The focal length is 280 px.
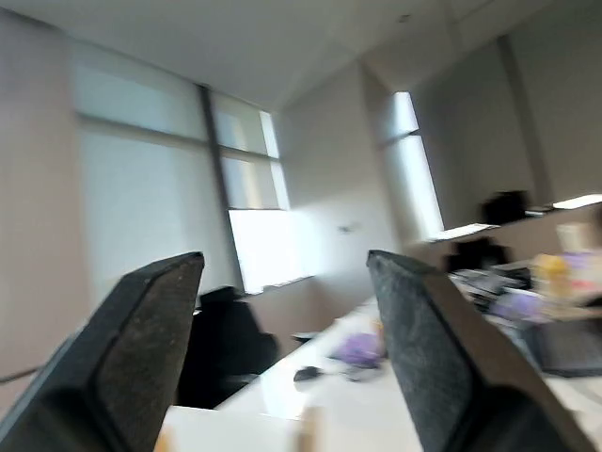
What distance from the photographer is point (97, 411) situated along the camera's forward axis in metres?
0.053

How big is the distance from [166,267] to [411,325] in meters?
0.065

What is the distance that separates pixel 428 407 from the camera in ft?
0.218

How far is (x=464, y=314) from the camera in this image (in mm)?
62

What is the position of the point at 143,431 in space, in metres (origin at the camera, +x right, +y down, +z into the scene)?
(-0.035, 0.044, 0.066)

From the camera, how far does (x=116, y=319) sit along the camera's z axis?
0.201 ft

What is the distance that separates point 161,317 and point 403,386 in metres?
0.066

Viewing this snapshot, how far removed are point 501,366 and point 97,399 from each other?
75 millimetres

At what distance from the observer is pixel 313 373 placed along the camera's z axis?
830 mm

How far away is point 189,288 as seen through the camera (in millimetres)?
88

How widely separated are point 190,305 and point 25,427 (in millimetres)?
48

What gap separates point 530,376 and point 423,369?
0.070 feet

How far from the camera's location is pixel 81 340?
0.058 meters

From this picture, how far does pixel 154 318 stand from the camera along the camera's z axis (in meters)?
0.070

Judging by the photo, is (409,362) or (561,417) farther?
(409,362)

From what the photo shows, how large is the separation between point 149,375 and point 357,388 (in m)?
0.721

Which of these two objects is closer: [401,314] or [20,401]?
[20,401]

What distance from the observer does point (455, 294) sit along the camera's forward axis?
66 millimetres

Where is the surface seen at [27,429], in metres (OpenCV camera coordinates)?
(-0.043, 0.030, 0.045)

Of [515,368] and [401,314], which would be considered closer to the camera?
[515,368]

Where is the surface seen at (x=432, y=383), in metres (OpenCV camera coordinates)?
(0.031, 0.032, 0.065)
